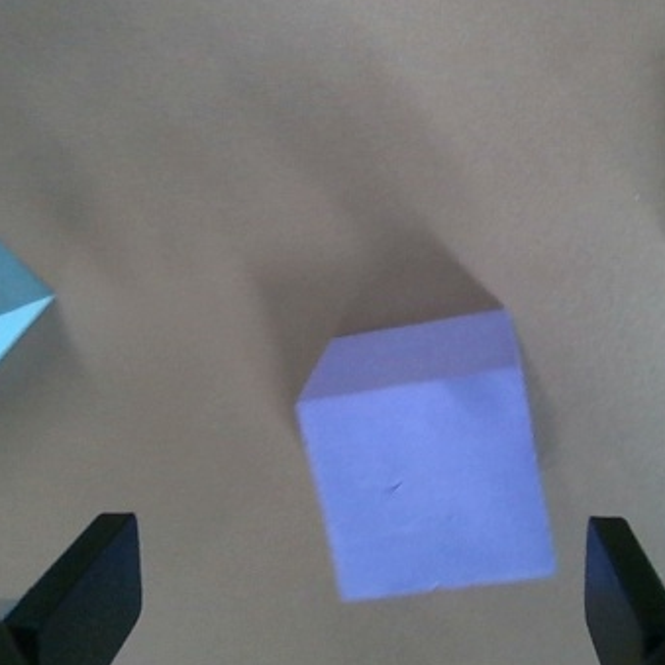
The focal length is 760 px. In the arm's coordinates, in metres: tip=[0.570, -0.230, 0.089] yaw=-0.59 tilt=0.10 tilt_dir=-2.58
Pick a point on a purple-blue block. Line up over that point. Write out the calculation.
Purple-blue block: at (414, 412)
Where the gripper would land: (378, 477)
Gap right in the image ≈ 0.010 m
Gap up in the image ≈ 0.019 m
Image right, in the arm's axes = (cos(yaw), sin(yaw)) = (cos(-0.59), sin(-0.59)) = (0.831, -0.556)
Image up, in the arm's axes = (-sin(yaw), cos(yaw)) = (0.556, 0.831)
Move = gap right * image right + gap up * image up = 0.010 * (0.831, -0.556) + 0.019 * (0.556, 0.831) = (0.019, 0.010) m
Target = tip + move = (0.570, -0.230) + (0.019, 0.010) = (0.589, -0.220) m
Distance to move = sqrt(0.019^2 + 0.010^2) = 0.021 m
Lined up already (within 0.02 m)? 0.021 >= 0.02, so no
